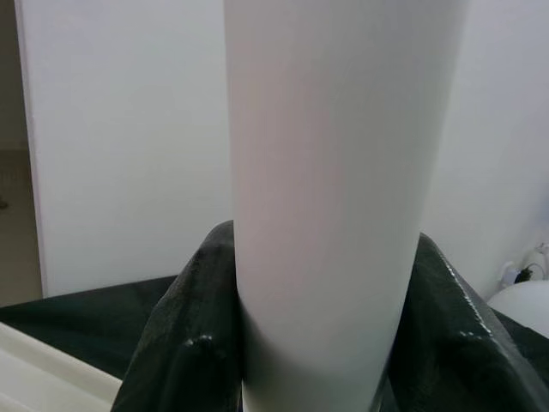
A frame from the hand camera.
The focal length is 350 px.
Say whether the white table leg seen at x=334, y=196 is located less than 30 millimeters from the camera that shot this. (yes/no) no
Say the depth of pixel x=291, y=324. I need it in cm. 5.9 centimeters
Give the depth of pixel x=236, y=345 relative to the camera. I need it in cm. 6.0 centimeters
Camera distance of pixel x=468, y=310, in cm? 5.7 centimeters
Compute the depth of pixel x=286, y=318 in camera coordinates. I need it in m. 0.059 meters
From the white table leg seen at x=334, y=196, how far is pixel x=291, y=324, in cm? 2.3 centimeters
